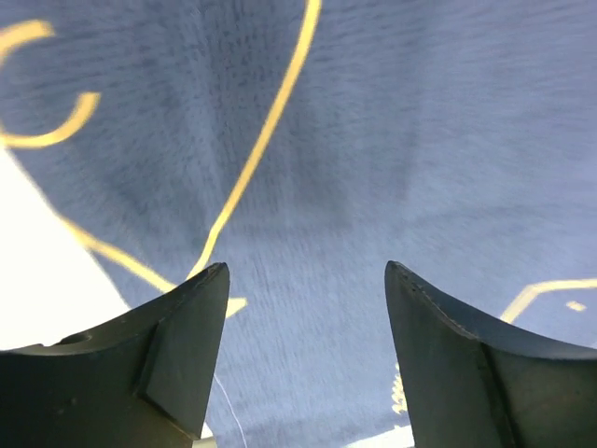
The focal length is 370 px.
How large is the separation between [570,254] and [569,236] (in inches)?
0.62

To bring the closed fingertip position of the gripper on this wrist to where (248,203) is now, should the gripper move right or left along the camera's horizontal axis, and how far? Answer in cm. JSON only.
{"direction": "left", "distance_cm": 2.3}

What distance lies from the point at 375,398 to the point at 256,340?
12.3 centimetres

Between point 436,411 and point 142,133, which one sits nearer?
point 436,411

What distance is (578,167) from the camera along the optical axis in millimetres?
166

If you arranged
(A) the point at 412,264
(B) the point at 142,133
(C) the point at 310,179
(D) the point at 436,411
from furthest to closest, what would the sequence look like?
(A) the point at 412,264, (C) the point at 310,179, (B) the point at 142,133, (D) the point at 436,411

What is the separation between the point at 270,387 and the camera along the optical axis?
0.237 m

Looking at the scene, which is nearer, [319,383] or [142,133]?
[142,133]

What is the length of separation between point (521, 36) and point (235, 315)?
17.0cm

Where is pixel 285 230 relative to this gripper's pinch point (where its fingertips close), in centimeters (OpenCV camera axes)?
(-0.9, -1.7, 1.0)

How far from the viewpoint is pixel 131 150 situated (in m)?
0.126

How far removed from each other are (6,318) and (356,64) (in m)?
0.185

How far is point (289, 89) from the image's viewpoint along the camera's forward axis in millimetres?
122

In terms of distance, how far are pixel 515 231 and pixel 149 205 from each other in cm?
17.4

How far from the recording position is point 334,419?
0.276m

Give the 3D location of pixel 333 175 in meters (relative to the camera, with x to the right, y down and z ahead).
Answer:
(0.012, -0.020, 0.147)

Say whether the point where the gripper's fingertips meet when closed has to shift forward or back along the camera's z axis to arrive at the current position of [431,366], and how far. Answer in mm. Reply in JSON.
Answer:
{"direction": "back", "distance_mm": 55}

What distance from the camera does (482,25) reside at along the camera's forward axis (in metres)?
0.121

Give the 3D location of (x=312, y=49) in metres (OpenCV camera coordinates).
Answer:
(0.003, -0.056, 0.116)

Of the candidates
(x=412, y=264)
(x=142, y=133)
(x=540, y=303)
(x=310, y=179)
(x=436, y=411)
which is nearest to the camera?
(x=436, y=411)

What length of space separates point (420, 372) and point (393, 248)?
8.1cm

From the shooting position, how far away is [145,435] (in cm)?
7.8

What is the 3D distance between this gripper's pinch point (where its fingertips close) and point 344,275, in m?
0.040

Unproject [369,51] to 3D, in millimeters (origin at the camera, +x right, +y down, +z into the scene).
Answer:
(22, -57, 120)

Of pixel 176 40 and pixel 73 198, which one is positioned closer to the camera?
pixel 176 40

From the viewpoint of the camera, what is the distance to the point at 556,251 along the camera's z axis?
0.201 m

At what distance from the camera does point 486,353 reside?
65 mm
